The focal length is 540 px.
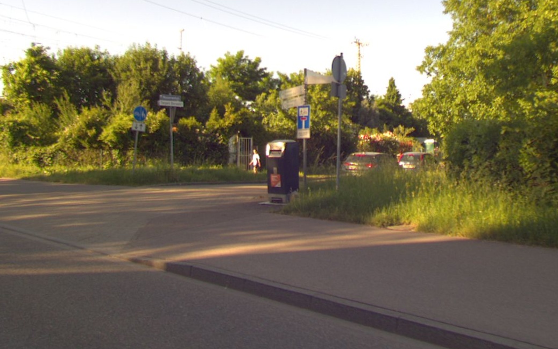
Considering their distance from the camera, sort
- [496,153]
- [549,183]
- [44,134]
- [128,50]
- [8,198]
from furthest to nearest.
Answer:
1. [128,50]
2. [44,134]
3. [8,198]
4. [496,153]
5. [549,183]

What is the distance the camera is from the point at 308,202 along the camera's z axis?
11.8m

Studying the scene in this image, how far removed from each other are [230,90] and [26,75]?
67.2 feet

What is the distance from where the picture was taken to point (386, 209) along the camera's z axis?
1027cm

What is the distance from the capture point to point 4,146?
3218 centimetres

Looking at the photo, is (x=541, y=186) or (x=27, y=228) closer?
(x=541, y=186)

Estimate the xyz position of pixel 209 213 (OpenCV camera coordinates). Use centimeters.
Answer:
(-165, 88, 1304)

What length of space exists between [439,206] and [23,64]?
133 feet

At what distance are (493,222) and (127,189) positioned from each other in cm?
1460

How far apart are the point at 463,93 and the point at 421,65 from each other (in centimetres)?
608

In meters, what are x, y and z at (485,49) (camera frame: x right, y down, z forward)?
(13.73, -8.05, 34.47)

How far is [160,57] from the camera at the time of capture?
44115 millimetres

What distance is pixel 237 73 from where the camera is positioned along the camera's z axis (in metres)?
57.9

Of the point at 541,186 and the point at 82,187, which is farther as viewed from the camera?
the point at 82,187

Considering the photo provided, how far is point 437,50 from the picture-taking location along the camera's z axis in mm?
38150

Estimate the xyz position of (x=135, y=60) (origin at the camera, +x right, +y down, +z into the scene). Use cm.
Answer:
(-1177, -922, 4450)

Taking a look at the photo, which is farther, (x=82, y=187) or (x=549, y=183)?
(x=82, y=187)

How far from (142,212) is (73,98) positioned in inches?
1343

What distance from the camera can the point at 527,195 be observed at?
391 inches

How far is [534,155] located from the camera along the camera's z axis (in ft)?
32.9

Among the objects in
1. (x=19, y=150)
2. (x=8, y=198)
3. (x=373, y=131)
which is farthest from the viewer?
(x=373, y=131)

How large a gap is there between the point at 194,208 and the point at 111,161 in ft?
60.5

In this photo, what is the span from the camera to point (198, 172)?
86.8 ft
